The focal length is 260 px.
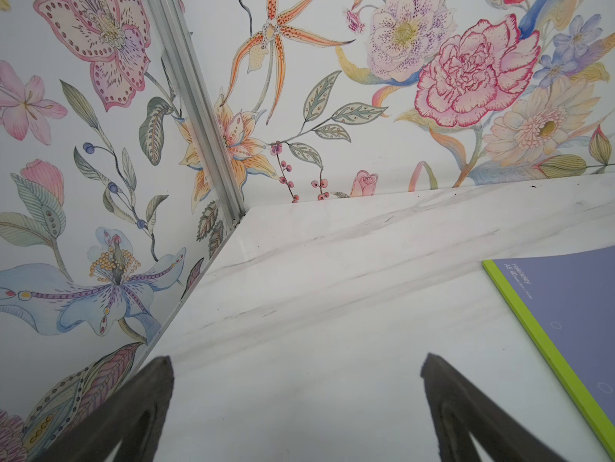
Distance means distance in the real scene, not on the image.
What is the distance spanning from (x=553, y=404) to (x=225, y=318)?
282 millimetres

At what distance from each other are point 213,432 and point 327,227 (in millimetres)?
281

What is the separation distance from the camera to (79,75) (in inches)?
10.81

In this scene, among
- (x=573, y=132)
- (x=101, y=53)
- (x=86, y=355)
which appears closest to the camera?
(x=86, y=355)

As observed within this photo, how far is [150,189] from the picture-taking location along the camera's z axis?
364 millimetres

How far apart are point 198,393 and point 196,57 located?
0.468 metres

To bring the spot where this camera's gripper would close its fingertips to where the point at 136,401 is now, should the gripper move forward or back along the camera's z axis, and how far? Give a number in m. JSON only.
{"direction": "back", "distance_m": 0.022}

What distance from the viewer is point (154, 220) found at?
0.367 metres

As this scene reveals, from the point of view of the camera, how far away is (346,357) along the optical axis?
0.757 feet

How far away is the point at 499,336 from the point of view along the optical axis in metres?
0.223

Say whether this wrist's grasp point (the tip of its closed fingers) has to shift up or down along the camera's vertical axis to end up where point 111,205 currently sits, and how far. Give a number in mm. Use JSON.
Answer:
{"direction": "up", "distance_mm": 78}

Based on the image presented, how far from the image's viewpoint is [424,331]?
0.239m

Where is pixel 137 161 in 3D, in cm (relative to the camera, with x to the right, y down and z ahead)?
(-23.4, -8.9, 34.5)

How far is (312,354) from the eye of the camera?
0.240 meters

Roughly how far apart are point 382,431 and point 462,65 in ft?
1.457

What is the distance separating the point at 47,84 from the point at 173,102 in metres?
0.183

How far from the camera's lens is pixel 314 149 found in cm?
47.6

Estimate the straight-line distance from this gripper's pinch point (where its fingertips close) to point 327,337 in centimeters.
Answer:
16.3

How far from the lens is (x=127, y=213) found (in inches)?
12.81

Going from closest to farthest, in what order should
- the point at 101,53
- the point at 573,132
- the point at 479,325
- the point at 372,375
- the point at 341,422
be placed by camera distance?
the point at 341,422
the point at 372,375
the point at 479,325
the point at 101,53
the point at 573,132

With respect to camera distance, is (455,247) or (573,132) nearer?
(455,247)

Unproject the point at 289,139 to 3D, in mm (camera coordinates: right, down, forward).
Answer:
(-34, -160, 476)

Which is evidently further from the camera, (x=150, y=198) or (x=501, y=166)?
(x=501, y=166)

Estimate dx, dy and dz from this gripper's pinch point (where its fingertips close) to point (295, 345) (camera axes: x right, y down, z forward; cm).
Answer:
(-0.9, 5.4, 15.4)

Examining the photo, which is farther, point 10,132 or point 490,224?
point 490,224

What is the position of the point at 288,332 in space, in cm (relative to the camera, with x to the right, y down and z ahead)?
(-2.0, 9.6, 26.4)

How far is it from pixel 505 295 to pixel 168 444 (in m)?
0.313
